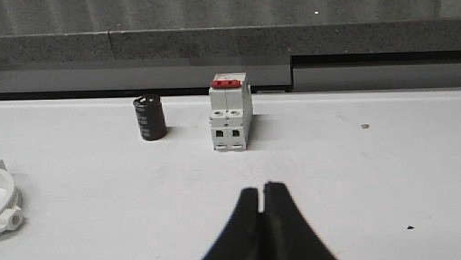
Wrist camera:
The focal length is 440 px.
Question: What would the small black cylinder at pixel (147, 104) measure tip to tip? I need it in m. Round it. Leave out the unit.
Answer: 0.05

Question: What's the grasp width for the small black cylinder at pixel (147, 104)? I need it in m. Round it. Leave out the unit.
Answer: 0.03

